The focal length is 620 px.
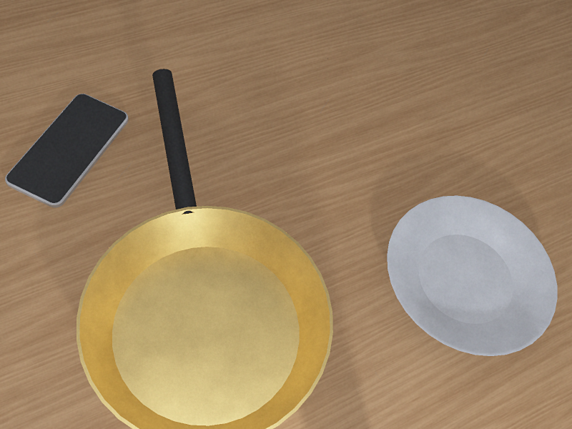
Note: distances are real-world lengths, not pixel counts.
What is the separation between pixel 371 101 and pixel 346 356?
344mm

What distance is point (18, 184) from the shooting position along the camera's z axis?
0.669m

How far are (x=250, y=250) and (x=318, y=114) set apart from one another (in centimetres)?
21.8

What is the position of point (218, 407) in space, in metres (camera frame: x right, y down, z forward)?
(-0.064, 0.182, 0.583)

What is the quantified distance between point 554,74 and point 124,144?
23.56 inches

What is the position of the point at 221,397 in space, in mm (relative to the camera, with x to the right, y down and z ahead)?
(-62, 174, 588)

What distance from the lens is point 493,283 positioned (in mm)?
687

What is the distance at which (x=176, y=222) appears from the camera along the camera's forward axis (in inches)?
25.21

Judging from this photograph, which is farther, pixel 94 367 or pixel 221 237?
pixel 221 237

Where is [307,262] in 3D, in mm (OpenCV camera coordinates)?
(21, 49, 629)

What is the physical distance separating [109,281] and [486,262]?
0.411 meters

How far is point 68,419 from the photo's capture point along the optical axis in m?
0.565

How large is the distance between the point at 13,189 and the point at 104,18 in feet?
0.916

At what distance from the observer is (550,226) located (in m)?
0.740

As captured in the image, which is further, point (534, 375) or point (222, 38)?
point (222, 38)

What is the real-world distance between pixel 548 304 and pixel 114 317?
0.454 meters

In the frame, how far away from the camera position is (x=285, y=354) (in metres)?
0.616

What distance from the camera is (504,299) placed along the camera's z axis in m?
0.678

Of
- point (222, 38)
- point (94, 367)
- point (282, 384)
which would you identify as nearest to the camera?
point (94, 367)

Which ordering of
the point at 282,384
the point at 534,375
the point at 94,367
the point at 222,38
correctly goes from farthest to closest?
the point at 222,38
the point at 534,375
the point at 282,384
the point at 94,367

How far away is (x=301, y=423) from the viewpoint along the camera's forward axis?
58.9 centimetres

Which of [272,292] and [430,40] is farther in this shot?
[430,40]

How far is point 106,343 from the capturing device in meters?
0.592
